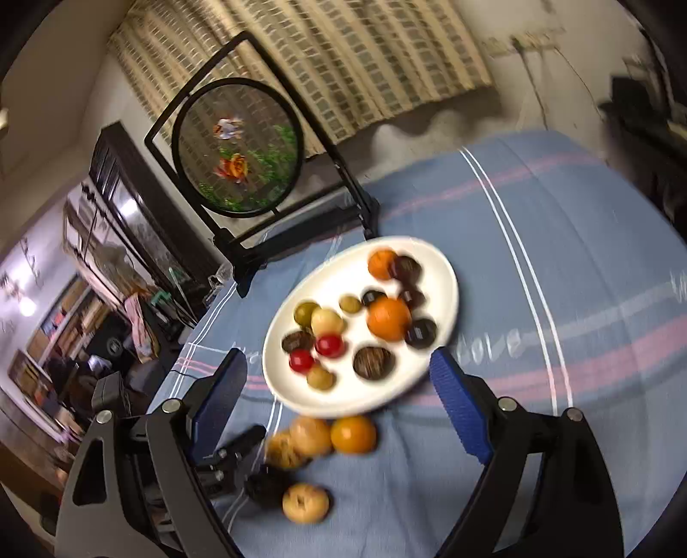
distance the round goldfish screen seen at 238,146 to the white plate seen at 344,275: 0.319 metres.
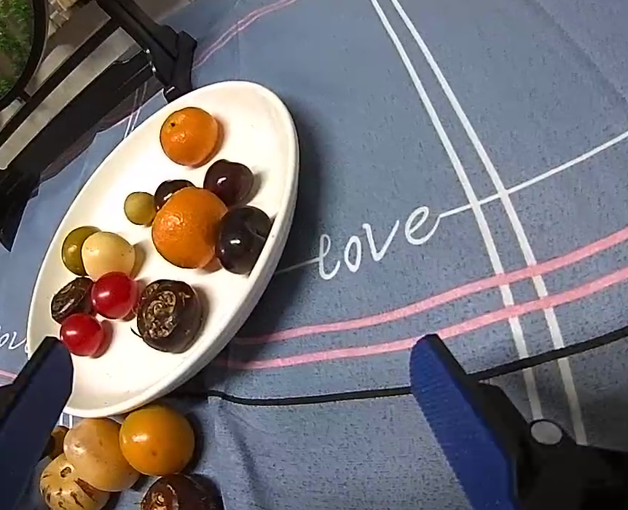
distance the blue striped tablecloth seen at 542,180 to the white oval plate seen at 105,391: 0.262 metres.
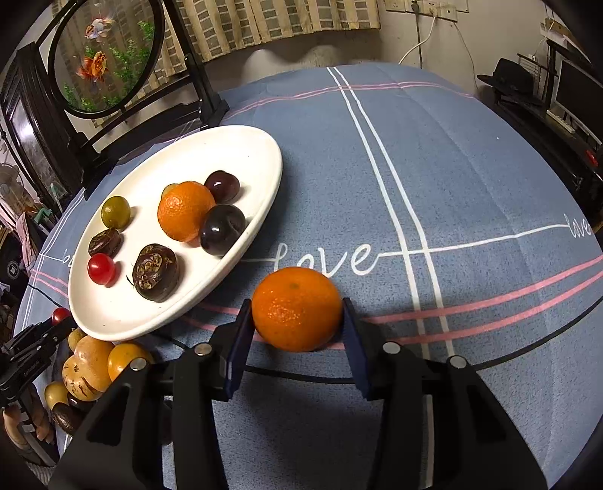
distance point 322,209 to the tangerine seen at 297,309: 0.085 metres.
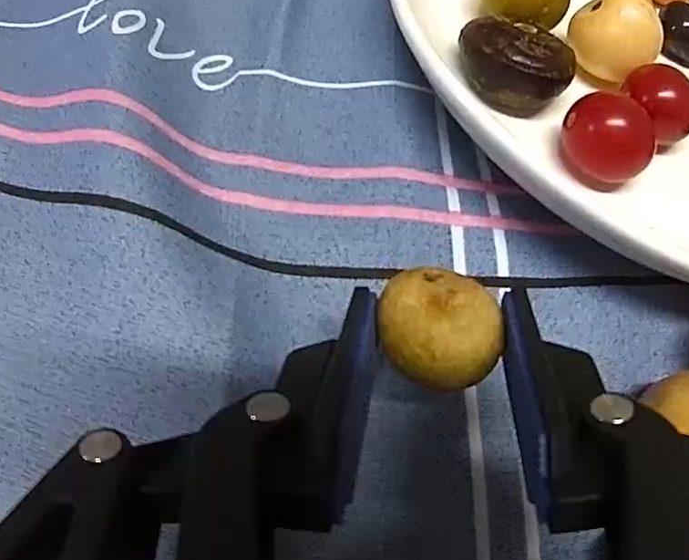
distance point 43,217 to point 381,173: 0.104 metres.
